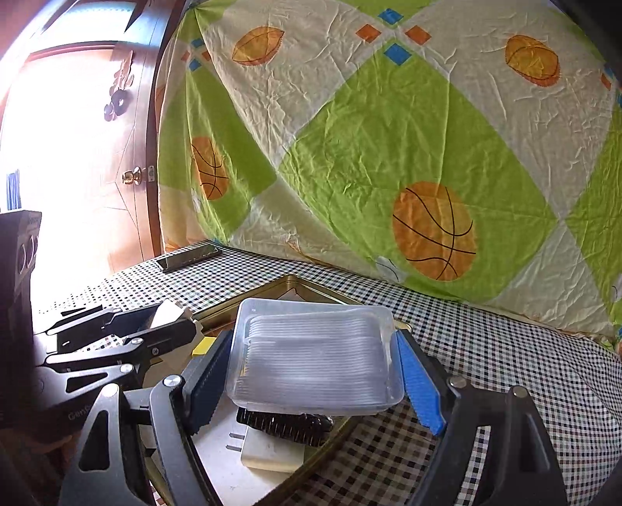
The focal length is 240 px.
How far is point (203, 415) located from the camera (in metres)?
0.069

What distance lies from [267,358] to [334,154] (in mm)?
368

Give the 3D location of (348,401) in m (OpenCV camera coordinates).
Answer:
(0.015, 0.058, 0.091)

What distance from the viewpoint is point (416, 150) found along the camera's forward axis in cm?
31.8

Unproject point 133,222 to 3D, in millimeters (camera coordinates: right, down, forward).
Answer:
(-689, -172, 708)

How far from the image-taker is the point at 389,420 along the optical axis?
190 millimetres

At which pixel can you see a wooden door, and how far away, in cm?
(128, 175), 57.0 cm

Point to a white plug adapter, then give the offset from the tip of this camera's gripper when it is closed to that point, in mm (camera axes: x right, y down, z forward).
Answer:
[269, 452], offset (-33, 98, 6)

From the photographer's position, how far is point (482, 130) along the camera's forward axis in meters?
0.256

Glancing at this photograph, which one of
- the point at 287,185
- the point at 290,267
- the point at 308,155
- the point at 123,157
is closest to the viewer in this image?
the point at 308,155

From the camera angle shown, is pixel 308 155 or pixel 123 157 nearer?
pixel 308 155

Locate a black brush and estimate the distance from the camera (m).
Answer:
[286,426], 0.139 m

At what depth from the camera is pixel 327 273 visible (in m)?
0.482

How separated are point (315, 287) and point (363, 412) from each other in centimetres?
24.8

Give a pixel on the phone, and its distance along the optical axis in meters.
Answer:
(189, 257), 0.506 meters

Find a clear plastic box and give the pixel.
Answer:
(315,354)

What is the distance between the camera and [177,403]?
6.1cm

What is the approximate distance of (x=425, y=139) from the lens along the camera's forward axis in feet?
1.002

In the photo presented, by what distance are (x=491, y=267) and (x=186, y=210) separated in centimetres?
76.8

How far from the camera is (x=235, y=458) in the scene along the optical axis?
0.460 feet

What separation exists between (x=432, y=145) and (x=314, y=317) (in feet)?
1.111

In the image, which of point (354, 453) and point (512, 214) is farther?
point (512, 214)
